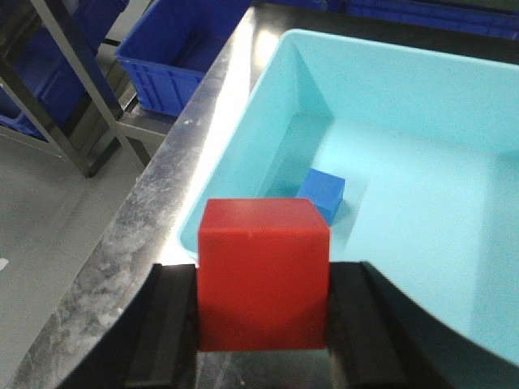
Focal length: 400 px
the red cube at (263, 271) breadth: 3 cm
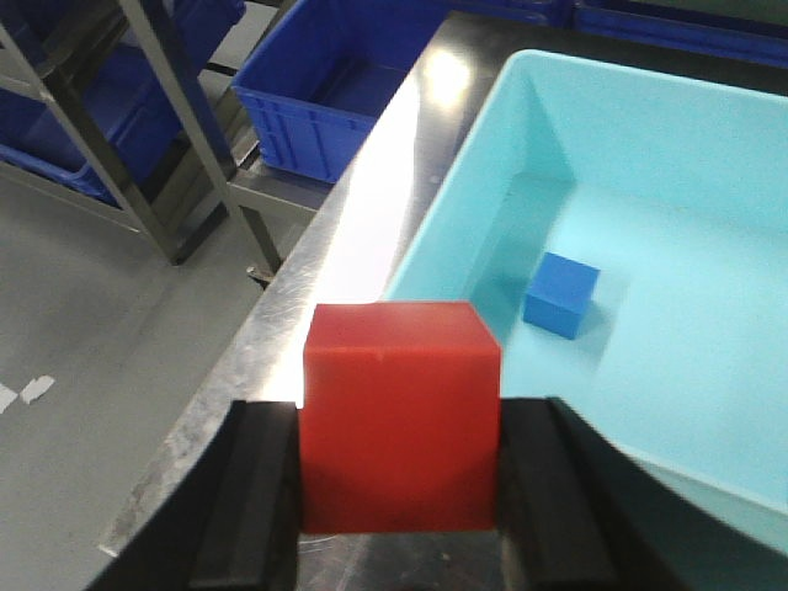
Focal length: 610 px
the blue cube at (563, 294) breadth: 3 cm
